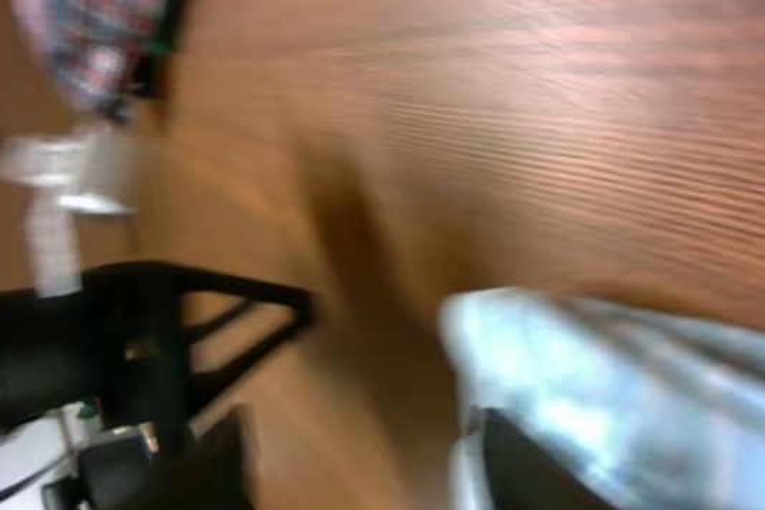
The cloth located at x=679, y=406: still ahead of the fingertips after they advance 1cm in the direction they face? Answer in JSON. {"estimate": true}
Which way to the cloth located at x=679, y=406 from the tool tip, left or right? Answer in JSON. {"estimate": "right"}
